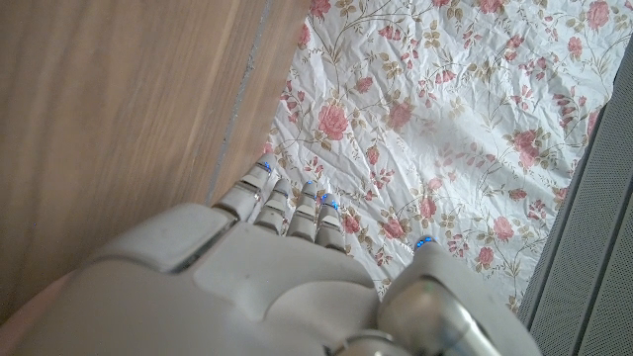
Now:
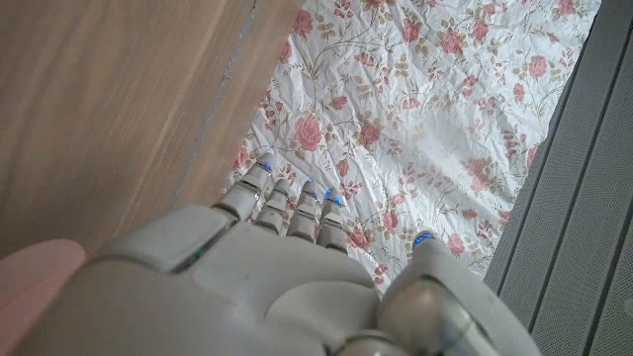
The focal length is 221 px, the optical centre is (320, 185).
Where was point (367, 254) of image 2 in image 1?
[404, 245]
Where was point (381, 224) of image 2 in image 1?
[418, 213]
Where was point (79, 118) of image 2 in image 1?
[104, 123]
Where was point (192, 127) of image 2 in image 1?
[220, 125]
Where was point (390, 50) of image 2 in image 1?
[418, 19]
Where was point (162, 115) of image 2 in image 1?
[190, 114]
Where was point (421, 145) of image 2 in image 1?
[459, 122]
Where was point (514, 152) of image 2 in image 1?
[571, 119]
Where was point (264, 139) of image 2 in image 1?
[288, 133]
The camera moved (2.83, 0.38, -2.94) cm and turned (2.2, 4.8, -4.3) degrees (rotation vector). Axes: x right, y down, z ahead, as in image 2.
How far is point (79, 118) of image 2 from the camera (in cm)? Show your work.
In image 1: (104, 123)
Lens distortion: small
Corrected for the turn = (104, 123) rotated by (-2.2, -4.8, 4.3) degrees = (73, 109)
Parallax in y = 109 - 118 = -9 px, too small to triangulate
Estimated depth ≈ 14.1 cm
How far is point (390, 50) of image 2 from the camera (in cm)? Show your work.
In image 1: (418, 19)
Lens distortion: small, but non-square pixels can throw off triangulation
Estimated depth ≈ 60.7 cm
